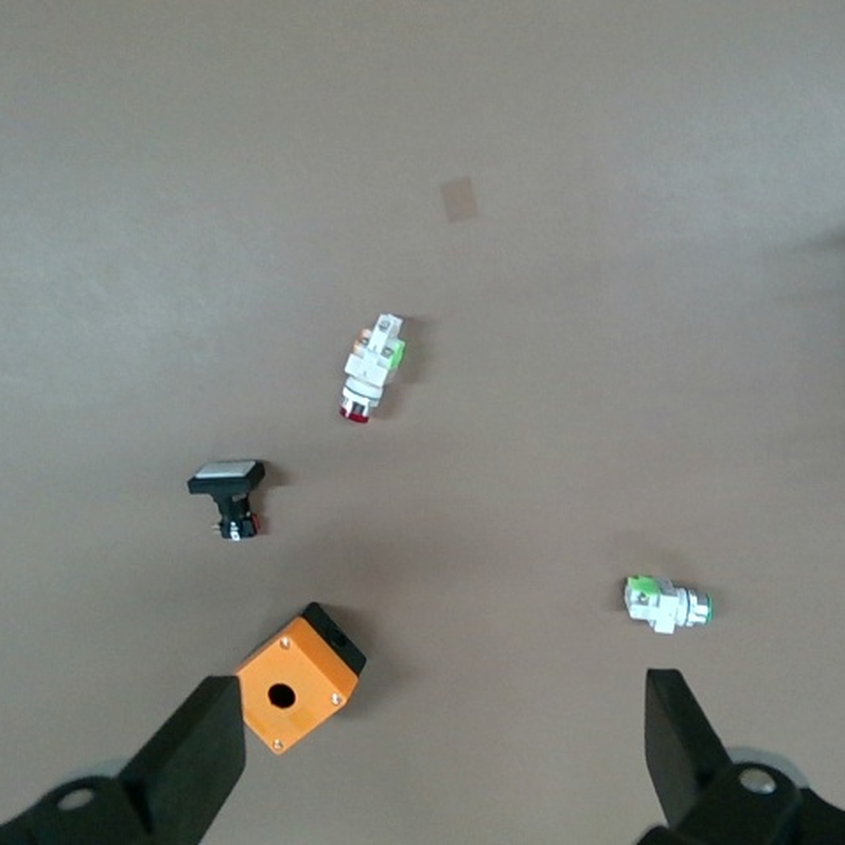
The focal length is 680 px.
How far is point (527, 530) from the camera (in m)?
0.546
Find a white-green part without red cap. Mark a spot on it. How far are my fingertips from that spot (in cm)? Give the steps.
Where the fingertips would meet: pixel (448, 688), depth: about 16.4 cm
White-green part without red cap: pixel (668, 604), depth: about 51.1 cm
Forward = object depth - fingertip depth = 51.1 - 16.4 = 34.7 cm
Right of the fingertips: about 14.3 cm
Down from the fingertips: about 6.9 cm
Distance = sqrt(forward^2 + right^2 + down^2) = sqrt(34.7^2 + 14.3^2 + 6.9^2) = 38.2 cm
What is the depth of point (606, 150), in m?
0.489
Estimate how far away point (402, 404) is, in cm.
53.5
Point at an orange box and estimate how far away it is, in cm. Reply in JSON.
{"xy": [300, 678], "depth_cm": 51.5}
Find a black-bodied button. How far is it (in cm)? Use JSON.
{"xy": [233, 493], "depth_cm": 52.4}
